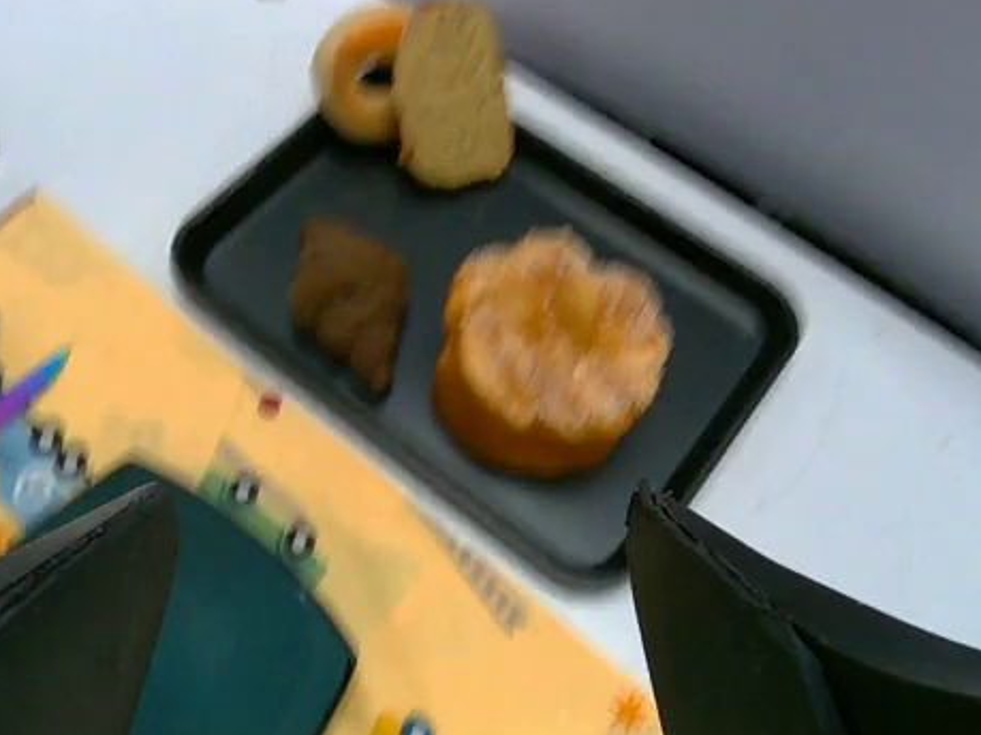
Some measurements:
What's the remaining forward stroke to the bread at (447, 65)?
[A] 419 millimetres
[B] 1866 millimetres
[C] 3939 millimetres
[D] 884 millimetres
[A]

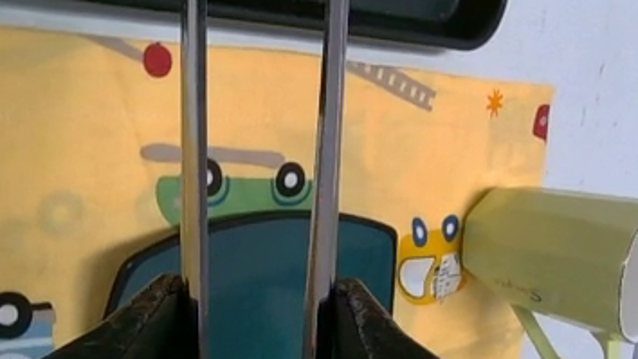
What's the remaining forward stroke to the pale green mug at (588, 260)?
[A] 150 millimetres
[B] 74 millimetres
[A]

